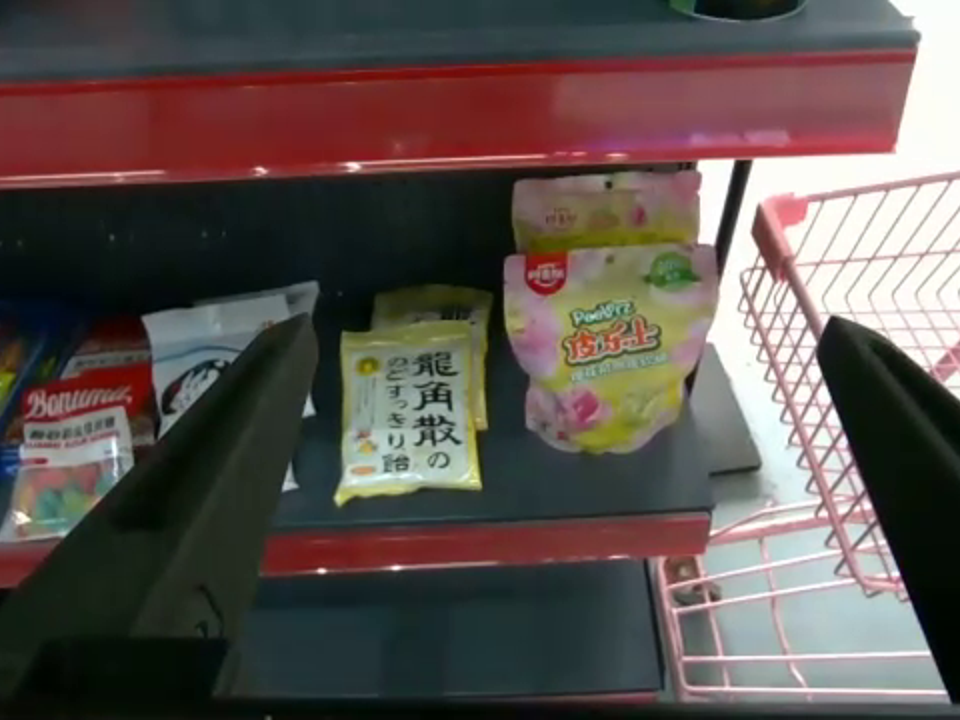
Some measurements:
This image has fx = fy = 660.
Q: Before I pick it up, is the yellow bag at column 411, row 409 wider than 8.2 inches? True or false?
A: false
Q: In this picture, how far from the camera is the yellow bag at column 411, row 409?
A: 24.6 inches
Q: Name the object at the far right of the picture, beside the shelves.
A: A pink shopping cart
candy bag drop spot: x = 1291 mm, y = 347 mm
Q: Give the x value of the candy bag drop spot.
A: 1291 mm
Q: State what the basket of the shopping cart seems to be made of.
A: Metal wire
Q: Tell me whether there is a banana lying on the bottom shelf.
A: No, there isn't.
